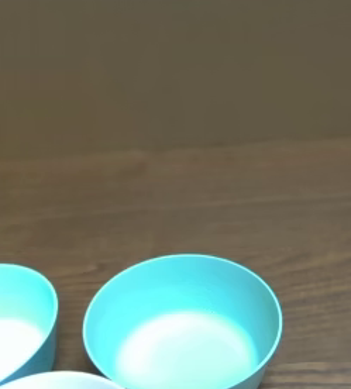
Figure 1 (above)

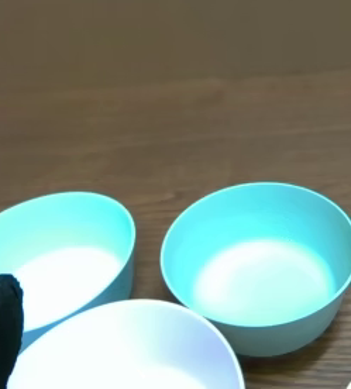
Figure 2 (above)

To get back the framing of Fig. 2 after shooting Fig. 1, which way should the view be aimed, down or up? down
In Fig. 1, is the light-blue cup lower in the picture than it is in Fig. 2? yes
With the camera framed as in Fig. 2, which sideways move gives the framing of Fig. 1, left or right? right
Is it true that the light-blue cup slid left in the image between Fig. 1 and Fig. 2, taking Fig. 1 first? no
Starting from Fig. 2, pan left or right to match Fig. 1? right
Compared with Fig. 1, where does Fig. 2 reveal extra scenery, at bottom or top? bottom
